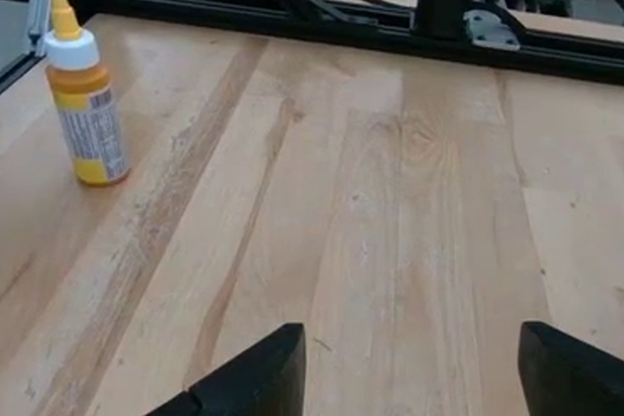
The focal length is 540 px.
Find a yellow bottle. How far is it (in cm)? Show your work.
Position in the image: (88, 89)
Opposite edges: (51, 92), (109, 80)
Size in pixels = sqrt((109 - 51)**2 + (92 - 80)**2) = 59 px
Real size ~ 3.3 cm
Depth = focal length * real size / size in pixels = 540 * 3.3 / 59 = 30.2 cm
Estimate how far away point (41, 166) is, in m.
0.371
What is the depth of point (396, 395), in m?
0.272
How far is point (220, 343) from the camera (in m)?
0.283
